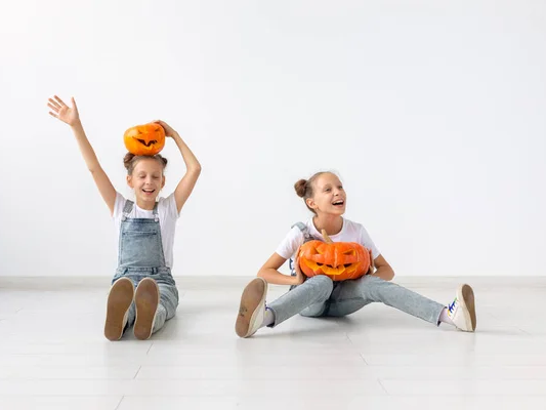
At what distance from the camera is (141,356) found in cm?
246

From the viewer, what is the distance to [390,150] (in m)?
4.64

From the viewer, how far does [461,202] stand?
4.68 meters

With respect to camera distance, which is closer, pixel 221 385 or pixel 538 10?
pixel 221 385

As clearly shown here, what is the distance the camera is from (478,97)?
4.68 meters

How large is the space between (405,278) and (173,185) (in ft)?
4.66

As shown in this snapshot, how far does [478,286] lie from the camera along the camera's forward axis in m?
4.62

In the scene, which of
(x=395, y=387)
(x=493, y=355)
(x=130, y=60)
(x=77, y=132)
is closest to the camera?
(x=395, y=387)

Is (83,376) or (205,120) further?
(205,120)

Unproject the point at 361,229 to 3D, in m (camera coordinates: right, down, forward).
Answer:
(0.36, 0.10, 3.36)

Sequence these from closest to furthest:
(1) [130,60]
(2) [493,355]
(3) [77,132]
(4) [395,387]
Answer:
(4) [395,387] → (2) [493,355] → (3) [77,132] → (1) [130,60]

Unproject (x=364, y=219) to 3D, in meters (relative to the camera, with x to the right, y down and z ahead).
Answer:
(0.52, 0.08, 4.64)

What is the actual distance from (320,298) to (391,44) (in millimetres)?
2106

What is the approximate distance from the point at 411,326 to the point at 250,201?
1.73 m

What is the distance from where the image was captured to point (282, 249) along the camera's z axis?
326cm

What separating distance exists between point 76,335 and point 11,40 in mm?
2320

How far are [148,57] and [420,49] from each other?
61.0 inches

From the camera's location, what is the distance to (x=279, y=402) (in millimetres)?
1919

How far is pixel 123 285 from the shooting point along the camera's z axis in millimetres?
2603

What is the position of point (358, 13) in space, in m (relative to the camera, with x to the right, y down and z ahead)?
(0.48, -1.09, 4.63)

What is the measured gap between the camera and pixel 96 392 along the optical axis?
2006 millimetres

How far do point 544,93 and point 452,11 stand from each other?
712 millimetres

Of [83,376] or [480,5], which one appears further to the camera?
[480,5]
